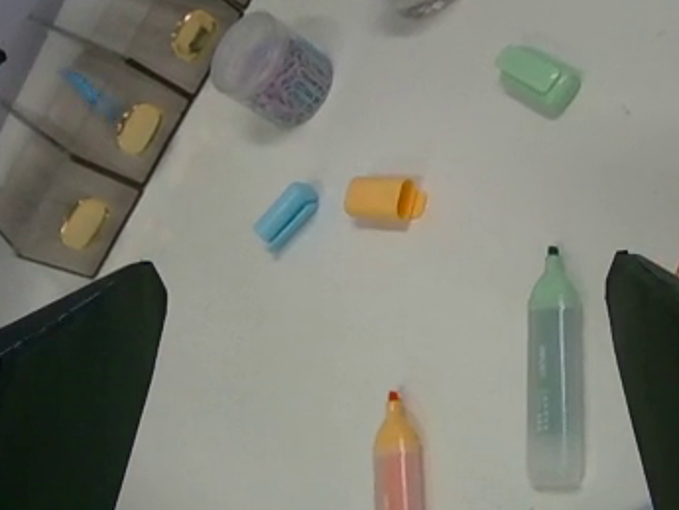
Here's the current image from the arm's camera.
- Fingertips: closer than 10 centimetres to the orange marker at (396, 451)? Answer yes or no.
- No
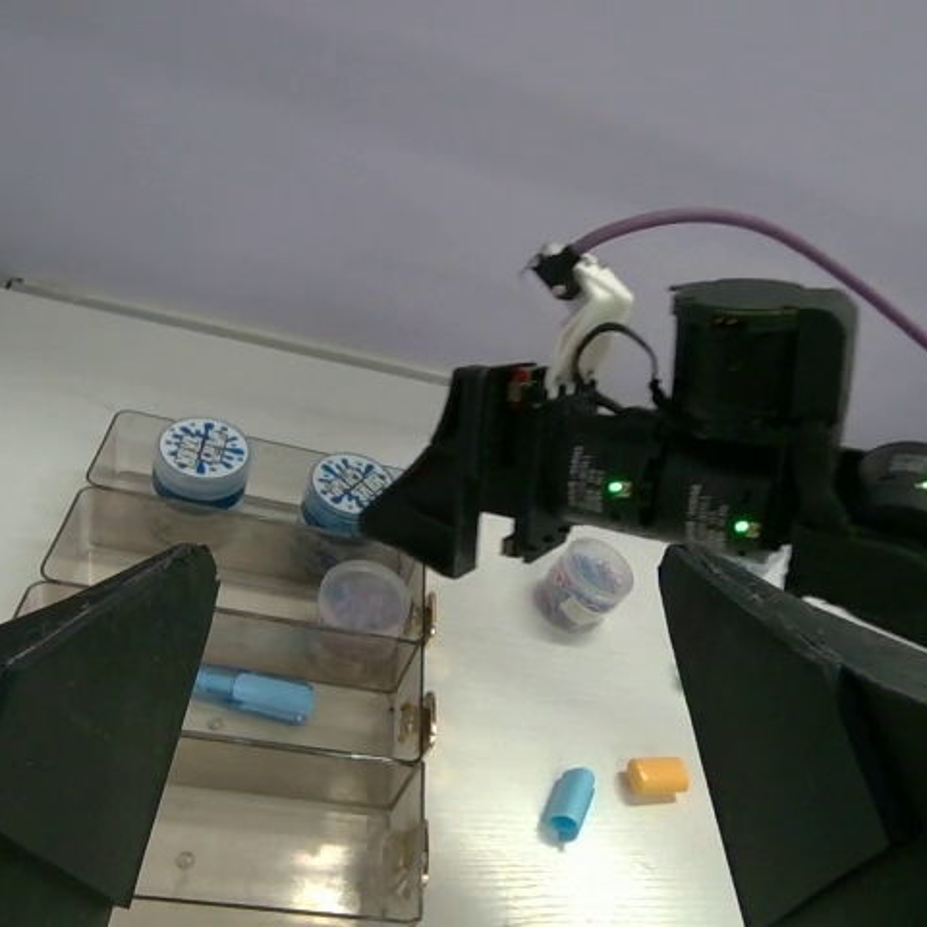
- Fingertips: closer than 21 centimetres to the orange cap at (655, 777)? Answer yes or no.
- No
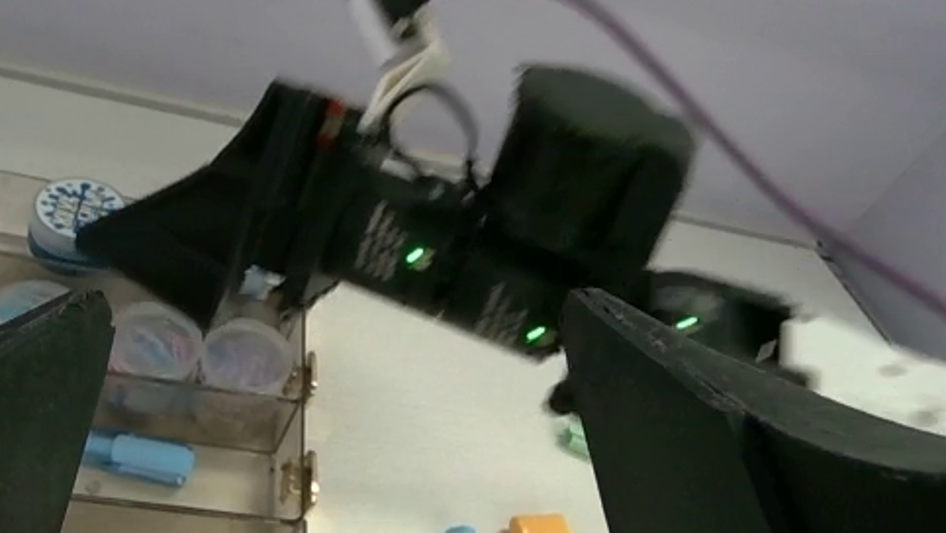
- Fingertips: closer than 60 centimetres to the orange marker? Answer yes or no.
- Yes
